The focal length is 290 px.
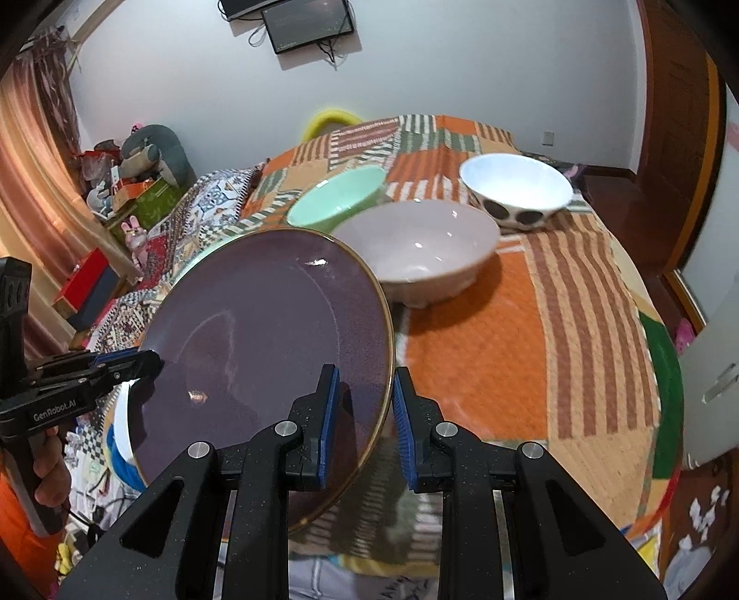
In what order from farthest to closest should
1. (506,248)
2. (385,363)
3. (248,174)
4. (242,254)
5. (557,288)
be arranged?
(248,174), (506,248), (557,288), (242,254), (385,363)

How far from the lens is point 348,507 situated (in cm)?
14.4

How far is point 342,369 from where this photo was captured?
129 mm

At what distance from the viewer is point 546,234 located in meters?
0.26

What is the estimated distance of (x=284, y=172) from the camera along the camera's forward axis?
0.71 m

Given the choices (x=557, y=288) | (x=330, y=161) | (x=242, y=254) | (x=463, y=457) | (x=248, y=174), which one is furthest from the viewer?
(x=248, y=174)

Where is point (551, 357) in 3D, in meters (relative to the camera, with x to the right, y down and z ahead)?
(0.144, 0.038, 0.179)

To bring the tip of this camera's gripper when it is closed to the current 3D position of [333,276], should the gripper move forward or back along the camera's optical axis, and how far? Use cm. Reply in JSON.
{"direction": "forward", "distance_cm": 2.8}

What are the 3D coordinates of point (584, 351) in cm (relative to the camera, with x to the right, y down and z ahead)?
(17.7, 3.6, 17.4)

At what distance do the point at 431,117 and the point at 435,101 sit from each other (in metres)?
0.78

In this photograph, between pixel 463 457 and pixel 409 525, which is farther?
pixel 409 525

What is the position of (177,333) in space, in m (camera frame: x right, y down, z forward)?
(-0.137, 0.019, 0.180)

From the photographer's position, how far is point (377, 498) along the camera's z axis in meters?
0.15

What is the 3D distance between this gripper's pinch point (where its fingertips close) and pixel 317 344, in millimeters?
32

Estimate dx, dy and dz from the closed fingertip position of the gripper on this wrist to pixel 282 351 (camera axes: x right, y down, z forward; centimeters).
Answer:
(-4.4, -1.2, 2.0)

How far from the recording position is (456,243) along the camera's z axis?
0.27m

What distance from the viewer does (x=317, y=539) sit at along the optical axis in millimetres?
132

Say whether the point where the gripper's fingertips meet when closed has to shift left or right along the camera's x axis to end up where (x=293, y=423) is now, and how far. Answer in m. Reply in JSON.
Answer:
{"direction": "left", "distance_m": 0.021}

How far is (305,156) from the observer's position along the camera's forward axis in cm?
72.4

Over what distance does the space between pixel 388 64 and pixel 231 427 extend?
5.113ft

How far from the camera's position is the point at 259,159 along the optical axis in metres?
1.42

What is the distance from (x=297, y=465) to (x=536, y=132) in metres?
1.89

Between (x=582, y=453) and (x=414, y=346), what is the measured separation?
159mm

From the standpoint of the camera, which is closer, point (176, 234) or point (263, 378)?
point (263, 378)

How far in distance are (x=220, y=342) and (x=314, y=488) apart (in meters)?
0.13

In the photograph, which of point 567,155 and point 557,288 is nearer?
point 557,288

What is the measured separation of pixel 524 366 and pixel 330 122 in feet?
4.97
